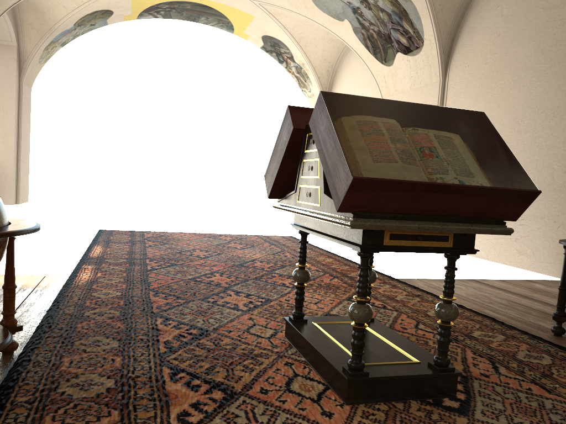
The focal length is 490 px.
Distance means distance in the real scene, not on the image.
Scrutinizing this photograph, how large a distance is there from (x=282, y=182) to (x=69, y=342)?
82.8 inches

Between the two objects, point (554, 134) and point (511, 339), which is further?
point (554, 134)

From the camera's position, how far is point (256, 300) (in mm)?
5562

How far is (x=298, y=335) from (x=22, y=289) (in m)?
3.37

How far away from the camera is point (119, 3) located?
1663 cm

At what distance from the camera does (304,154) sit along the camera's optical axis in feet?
12.0

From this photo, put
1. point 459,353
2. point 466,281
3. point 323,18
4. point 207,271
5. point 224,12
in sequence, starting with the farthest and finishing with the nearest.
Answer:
point 224,12, point 323,18, point 466,281, point 207,271, point 459,353

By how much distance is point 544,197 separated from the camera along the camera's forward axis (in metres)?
9.17

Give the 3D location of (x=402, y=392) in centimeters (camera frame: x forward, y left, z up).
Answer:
(314, -76, -109)

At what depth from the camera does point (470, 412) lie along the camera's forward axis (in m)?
3.06

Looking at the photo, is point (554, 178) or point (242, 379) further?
point (554, 178)

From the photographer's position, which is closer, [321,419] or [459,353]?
[321,419]

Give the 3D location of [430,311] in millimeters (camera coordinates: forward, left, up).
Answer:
(5603, -1690, -1022)

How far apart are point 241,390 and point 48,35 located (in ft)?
54.8

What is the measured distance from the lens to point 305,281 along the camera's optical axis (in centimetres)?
414

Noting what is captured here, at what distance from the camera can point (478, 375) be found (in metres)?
3.70

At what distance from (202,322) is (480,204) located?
2.71 meters

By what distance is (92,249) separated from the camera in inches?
328

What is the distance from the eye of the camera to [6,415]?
263 cm

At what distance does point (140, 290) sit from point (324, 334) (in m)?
2.64

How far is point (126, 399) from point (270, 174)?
2.11 meters

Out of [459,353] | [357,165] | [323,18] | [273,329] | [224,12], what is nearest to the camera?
[357,165]

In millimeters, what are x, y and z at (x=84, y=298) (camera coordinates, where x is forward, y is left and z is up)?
(5129, 2074, -803)
